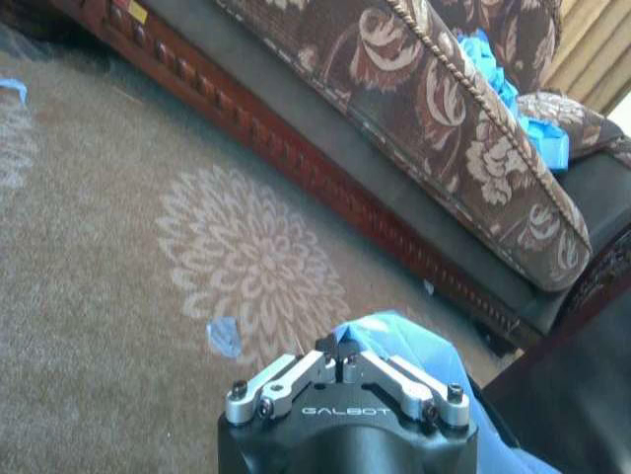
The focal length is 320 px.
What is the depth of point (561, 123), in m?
1.075
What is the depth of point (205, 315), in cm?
49.6
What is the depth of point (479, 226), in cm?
80.3
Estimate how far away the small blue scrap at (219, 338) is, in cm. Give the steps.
True size ≈ 4.7 cm
Opposite edges: (209, 341), (238, 334)
Apparent size = √((238 − 209)² + (341 − 334)²) = 30 px
Distance = focal length × true size / apparent size = 320 × 4.7 / 30 = 50.1 cm
